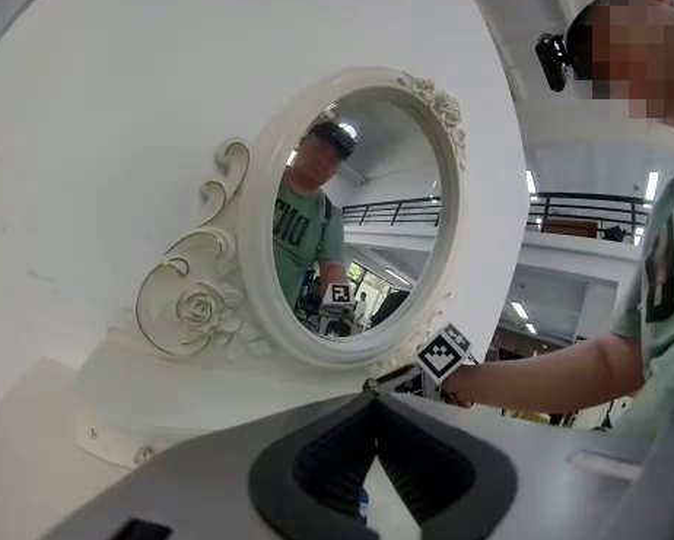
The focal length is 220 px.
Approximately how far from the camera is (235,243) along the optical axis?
0.989 ft

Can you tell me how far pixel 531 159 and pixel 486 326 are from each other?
16.148 ft

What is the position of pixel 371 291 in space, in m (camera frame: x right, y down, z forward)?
(0.080, 0.049, 0.508)

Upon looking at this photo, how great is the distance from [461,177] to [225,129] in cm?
57.3

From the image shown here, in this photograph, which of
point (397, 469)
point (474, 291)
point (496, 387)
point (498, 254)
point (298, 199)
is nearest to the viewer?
point (397, 469)

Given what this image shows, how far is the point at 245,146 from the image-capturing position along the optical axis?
278 mm

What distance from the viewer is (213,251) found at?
291 mm

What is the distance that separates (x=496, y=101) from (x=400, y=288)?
93.3 cm

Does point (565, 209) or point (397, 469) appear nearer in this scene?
point (397, 469)

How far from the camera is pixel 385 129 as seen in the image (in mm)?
453

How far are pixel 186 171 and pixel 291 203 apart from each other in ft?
0.55

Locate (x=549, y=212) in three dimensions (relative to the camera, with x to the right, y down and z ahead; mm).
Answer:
(3226, -970, 2454)

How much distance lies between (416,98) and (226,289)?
1.809 ft

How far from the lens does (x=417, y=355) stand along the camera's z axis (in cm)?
32.6

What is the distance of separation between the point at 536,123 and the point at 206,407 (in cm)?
566.9

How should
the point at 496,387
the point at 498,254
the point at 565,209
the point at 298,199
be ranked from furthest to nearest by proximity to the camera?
the point at 565,209, the point at 498,254, the point at 298,199, the point at 496,387

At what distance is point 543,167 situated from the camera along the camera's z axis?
328.3cm

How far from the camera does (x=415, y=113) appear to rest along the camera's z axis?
467mm

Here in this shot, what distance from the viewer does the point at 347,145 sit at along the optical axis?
41.1 centimetres

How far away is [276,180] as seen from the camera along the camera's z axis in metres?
0.31

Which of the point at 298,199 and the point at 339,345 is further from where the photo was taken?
the point at 339,345

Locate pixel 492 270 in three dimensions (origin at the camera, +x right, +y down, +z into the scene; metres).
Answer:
(0.653, -0.005, 0.795)

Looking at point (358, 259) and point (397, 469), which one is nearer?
point (397, 469)
